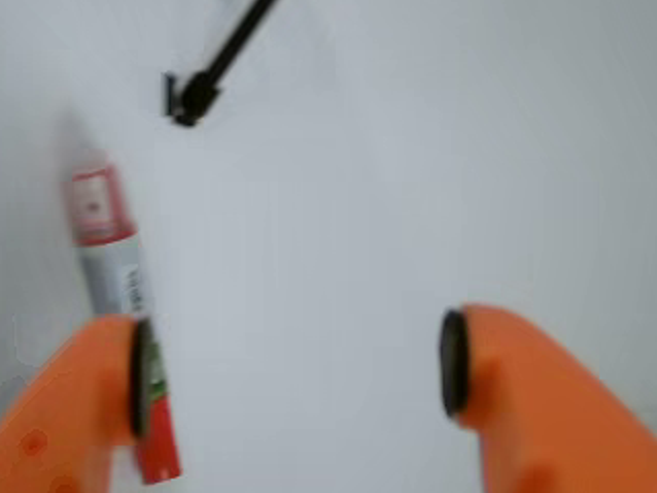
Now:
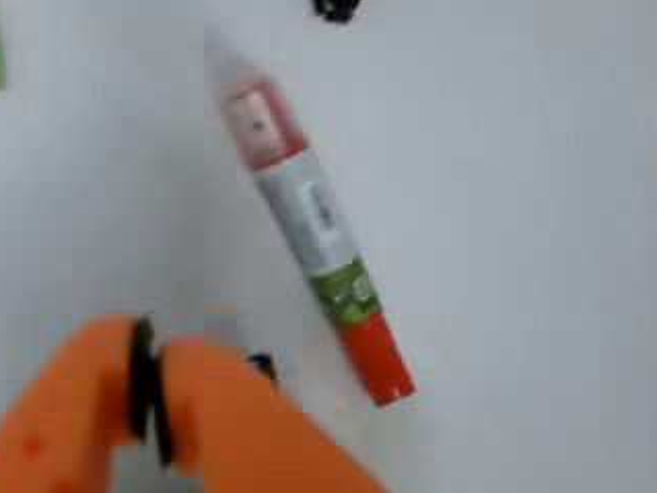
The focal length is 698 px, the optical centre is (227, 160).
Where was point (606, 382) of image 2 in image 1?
[348, 491]
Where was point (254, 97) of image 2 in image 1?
[96, 181]
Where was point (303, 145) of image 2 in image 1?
[131, 232]
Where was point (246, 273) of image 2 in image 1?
[51, 341]
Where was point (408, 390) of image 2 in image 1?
[175, 473]
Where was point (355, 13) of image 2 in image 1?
[200, 122]
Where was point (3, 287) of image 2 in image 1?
out of view
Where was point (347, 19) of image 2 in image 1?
[192, 125]
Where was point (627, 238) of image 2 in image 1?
[387, 362]
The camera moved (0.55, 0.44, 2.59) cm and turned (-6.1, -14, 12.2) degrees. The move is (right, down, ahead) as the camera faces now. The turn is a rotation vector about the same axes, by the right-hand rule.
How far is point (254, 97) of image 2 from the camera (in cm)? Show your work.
Same point in image 1: (96, 181)
Lens distortion: small
With the camera's turn undone = (96, 181) rotated by (6.1, 14, -12.2) degrees = (266, 116)
Parallax in y = 116 − 97 = 19 px
Pixels from centre = 116 − 160 = -44 px
Depth = (focal length × move down − pixels from centre × move ahead) / parallax = (698 × 0.44 − (-44) × 2.59) / 19 = (307.12 − (-113.96)) / 19 = 421.08 / 19 = 22.2 cm
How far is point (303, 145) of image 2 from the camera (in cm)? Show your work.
Same point in image 1: (131, 232)
Lens distortion: small
With the camera's turn undone = (131, 232) rotated by (6.1, 14, -12.2) degrees = (311, 158)
Parallax in y = 158 − 145 = 13 px
Pixels from centre = 158 − 160 = -2 px
Depth = (focal length × move down − pixels from centre × move ahead) / parallax = (698 × 0.44 − (-2) × 2.59) / 13 = (307.12 − (-5.18)) / 13 = 312.3 / 13 = 24.0 cm
